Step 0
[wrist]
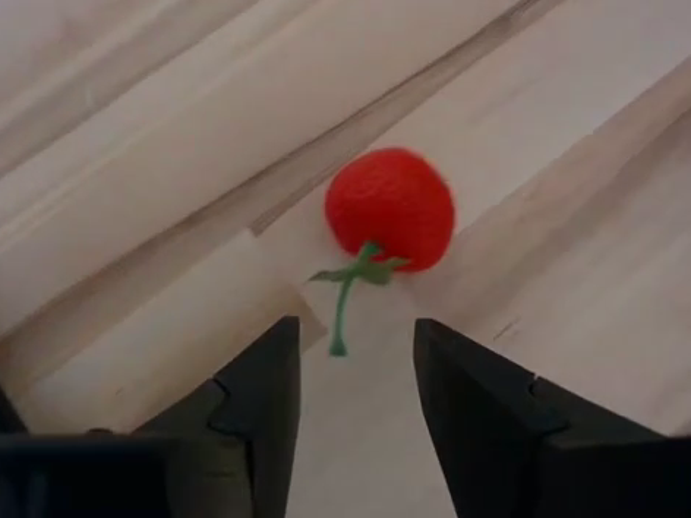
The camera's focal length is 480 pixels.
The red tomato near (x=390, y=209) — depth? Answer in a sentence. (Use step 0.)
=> The red tomato near (x=390, y=209) is at a depth of 0.138 m.
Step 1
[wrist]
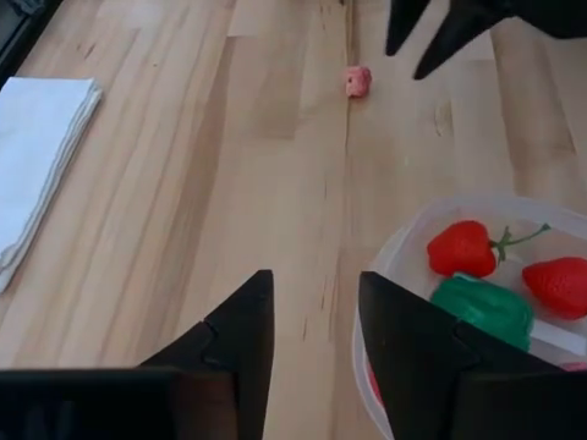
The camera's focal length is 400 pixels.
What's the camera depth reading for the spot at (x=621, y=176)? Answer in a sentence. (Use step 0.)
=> The spot at (x=621, y=176) has a depth from the camera of 0.175 m.
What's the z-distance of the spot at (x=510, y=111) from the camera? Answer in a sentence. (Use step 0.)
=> The scene depth at the spot at (x=510, y=111) is 0.175 m.
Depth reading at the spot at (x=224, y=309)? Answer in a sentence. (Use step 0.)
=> The camera sees the spot at (x=224, y=309) at a depth of 0.161 m.
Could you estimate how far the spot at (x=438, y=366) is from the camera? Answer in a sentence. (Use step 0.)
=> The spot at (x=438, y=366) sits 0.092 m from the camera.
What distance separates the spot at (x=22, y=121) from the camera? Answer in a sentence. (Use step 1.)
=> The camera is separated from the spot at (x=22, y=121) by 0.397 m.
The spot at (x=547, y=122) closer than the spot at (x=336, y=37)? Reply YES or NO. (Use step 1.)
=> YES
